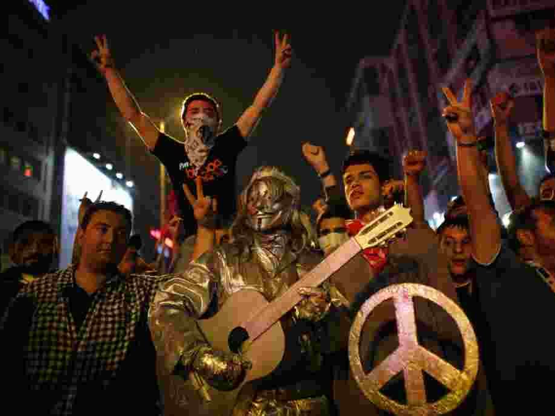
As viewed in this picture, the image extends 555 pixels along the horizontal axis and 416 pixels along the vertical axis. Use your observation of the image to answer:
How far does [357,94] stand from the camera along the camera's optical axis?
43099 millimetres

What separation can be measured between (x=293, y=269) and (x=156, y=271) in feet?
6.43

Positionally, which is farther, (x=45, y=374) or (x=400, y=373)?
(x=45, y=374)

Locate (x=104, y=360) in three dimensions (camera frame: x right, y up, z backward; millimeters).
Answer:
(-1189, -1053, -2678)

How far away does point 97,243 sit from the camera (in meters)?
2.93

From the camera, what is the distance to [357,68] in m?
41.0

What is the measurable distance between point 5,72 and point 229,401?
31898 mm

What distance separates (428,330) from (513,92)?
19.9m

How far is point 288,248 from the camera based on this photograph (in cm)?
263

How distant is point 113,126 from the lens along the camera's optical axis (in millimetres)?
43988

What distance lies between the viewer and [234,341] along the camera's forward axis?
2.29 meters

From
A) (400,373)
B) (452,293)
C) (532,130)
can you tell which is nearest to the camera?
(400,373)

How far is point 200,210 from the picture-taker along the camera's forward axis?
126 inches

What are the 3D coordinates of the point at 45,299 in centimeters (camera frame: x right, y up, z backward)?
(-166, -66, -280)

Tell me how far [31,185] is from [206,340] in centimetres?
3157

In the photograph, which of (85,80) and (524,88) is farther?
(85,80)

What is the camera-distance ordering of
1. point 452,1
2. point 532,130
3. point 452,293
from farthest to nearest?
point 452,1 > point 532,130 > point 452,293

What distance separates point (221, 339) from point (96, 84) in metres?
43.7

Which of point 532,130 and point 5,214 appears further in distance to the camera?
point 5,214

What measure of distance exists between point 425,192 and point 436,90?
853 centimetres

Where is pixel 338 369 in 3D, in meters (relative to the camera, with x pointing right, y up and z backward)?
(0.39, -1.02, -2.40)

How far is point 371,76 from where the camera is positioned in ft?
130

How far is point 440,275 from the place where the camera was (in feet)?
7.95
